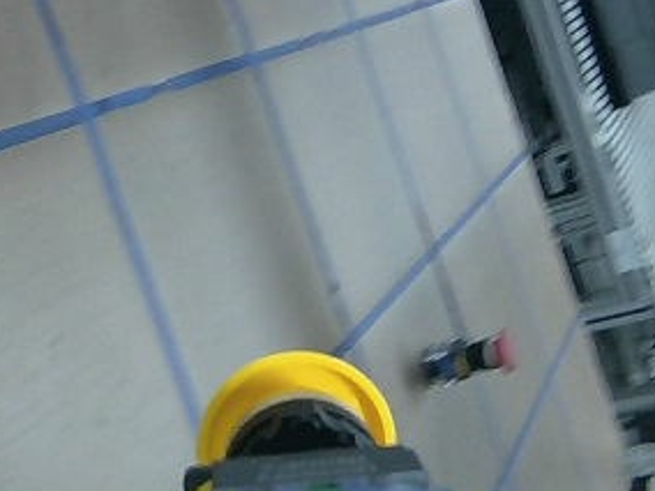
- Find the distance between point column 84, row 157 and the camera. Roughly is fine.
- 62 cm
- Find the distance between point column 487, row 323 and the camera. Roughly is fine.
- 120 cm
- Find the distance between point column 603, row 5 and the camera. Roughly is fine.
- 211 cm
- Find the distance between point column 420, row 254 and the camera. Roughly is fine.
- 107 cm
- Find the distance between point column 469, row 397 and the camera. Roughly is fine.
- 108 cm
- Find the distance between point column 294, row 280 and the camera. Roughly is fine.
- 82 cm
